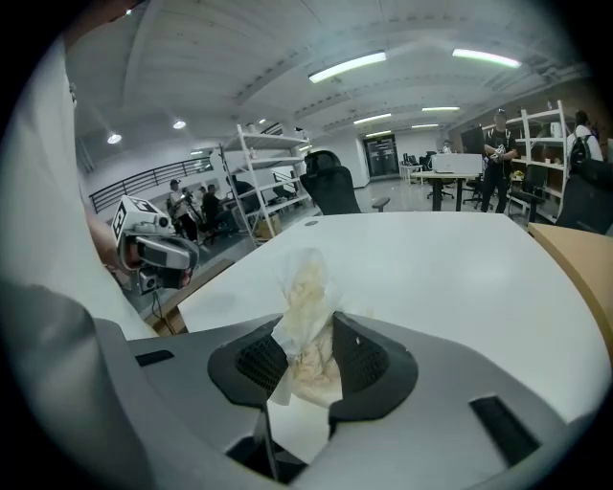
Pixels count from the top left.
What depth would a depth sensor at the camera report for the surface at (x=403, y=294), in mm?
Roughly 184 mm.
Which object, the surface at (x=289, y=141) or the surface at (x=377, y=223), has more distance to the camera?
The surface at (x=289, y=141).
So how far away from us is the surface at (x=301, y=241) in this picture, in mm?
Roughly 445 mm.
What's the straight distance from the surface at (x=377, y=223) over to the surface at (x=379, y=225), in mm?
Roughly 16 mm.
The surface at (x=243, y=213) is how far from the surface at (x=289, y=141), in mm?
Roughly 1735 mm.
Report the depth value at the surface at (x=345, y=241). Answer in mm.
Roughly 374 mm.
quick q: the surface at (x=379, y=225) farther from cam than the surface at (x=243, y=213)? (yes/no)
No.
